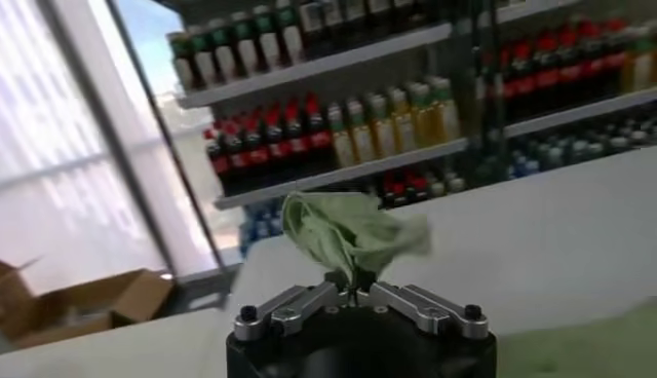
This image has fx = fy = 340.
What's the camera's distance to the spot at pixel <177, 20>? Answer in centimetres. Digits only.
141.0
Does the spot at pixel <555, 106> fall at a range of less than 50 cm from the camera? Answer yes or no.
no
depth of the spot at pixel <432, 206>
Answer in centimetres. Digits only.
62.2
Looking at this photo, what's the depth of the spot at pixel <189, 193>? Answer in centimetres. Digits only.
107.9
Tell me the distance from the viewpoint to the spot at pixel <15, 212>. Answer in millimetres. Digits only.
1829
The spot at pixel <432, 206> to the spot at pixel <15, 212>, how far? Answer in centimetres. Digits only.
226.6
